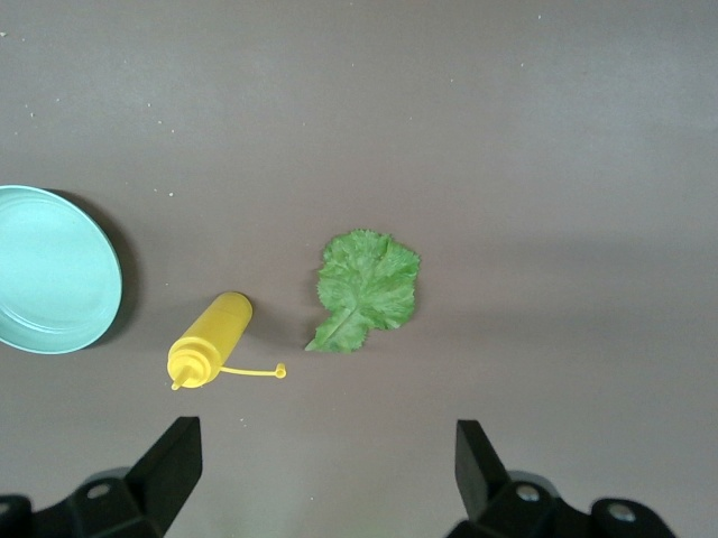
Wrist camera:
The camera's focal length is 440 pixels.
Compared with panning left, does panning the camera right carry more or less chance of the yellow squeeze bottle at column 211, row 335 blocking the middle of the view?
Less
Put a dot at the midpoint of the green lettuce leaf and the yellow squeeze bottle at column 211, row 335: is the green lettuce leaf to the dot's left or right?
Right
